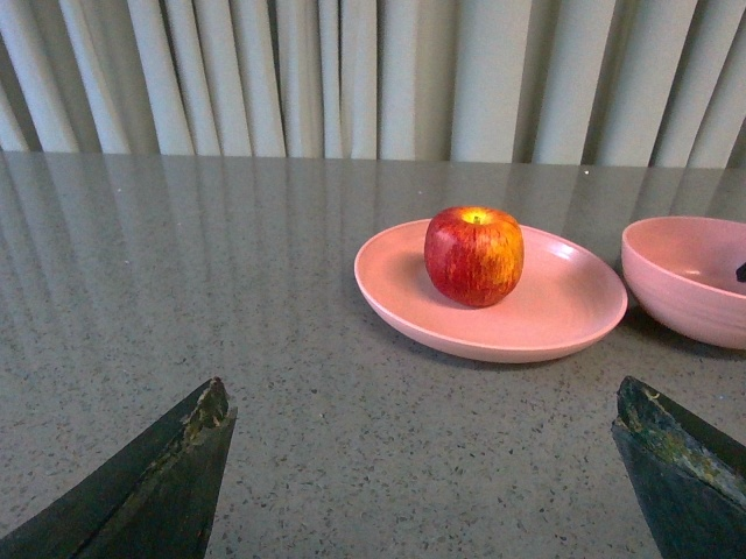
**fingertips past the apple after moving the gripper 0.09 metres forward?**
no

**gripper close to the apple: should it move right or left to line up?**
right

**For the bowl @ (x=682, y=261), the stationary target, which direction must the plate @ (x=568, y=299) be moved horizontally in the image?**
right

